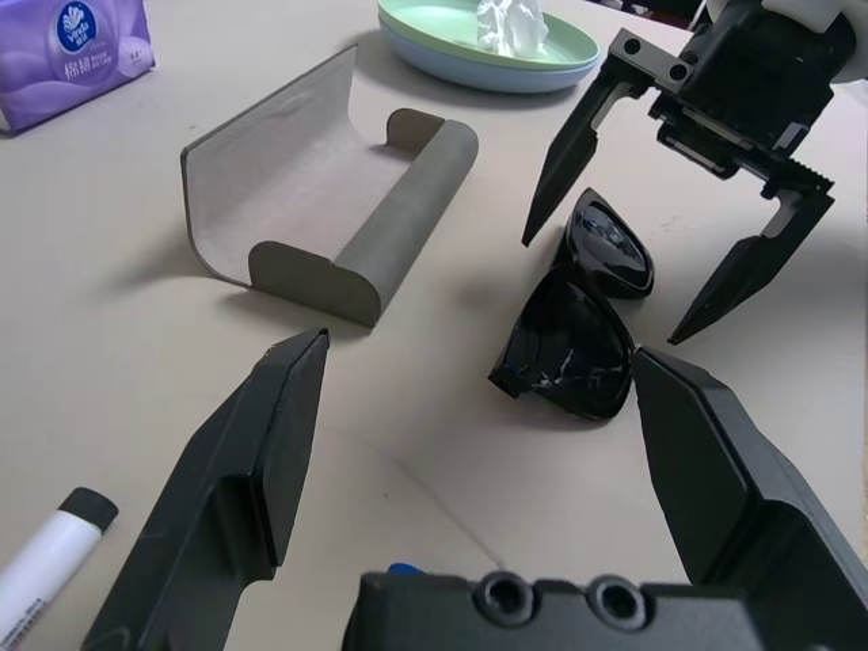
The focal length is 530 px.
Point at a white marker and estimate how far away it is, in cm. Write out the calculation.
Location: (49, 556)
Edge pixels: (21, 548), (65, 583)
Size in the image = sqrt((65 - 21)^2 + (583 - 548)^2) = 56 px
Real size ≈ 1.4 cm
Depth = focal length * real size / size in the image = 530 * 1.4 / 56 = 13.2 cm
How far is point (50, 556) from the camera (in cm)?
13.2
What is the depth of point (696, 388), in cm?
10.0
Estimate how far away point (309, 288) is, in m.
0.216
